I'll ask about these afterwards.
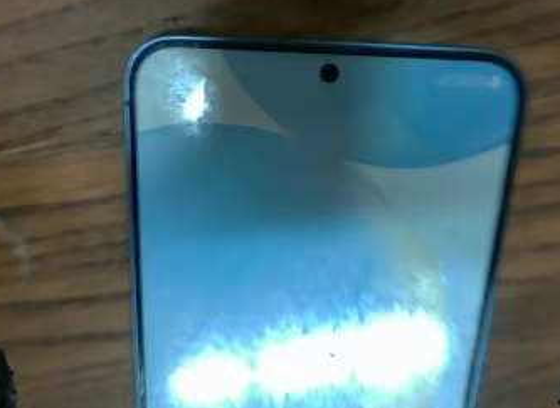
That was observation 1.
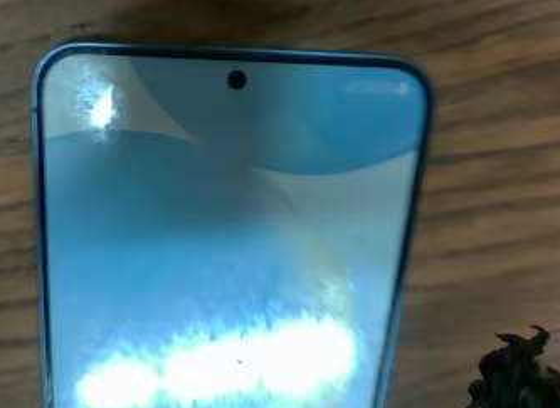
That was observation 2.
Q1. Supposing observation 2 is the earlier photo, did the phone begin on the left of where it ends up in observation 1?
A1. Yes

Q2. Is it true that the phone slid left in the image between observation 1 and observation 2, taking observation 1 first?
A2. Yes

